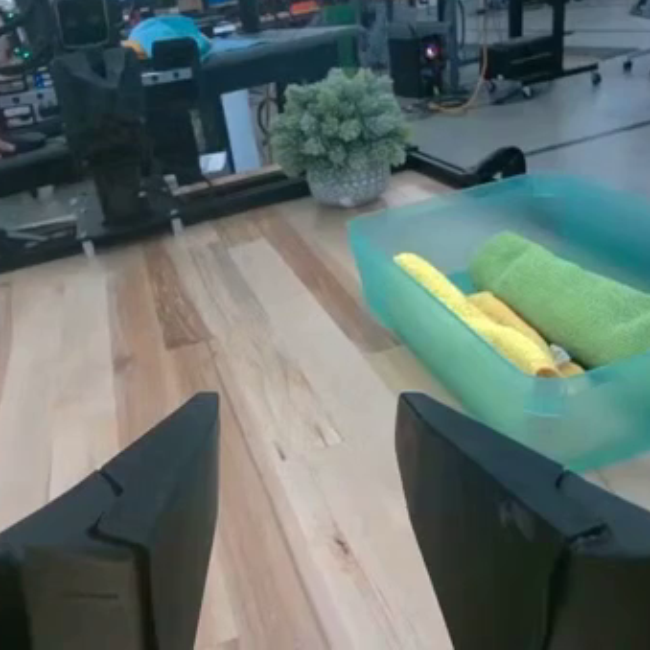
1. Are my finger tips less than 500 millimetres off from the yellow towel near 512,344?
yes
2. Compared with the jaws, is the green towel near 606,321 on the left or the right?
Pretty sure it's right.
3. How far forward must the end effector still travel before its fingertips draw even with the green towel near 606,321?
Something like 24.4 centimetres.
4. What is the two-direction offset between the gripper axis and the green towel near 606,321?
The gripper should go 20.1 centimetres right and 8.1 centimetres down.
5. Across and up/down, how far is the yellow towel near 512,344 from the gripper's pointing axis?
Shift 13.3 centimetres right and 8.1 centimetres down.
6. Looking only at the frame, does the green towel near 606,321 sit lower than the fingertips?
No.
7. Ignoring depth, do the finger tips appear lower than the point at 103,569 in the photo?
No.
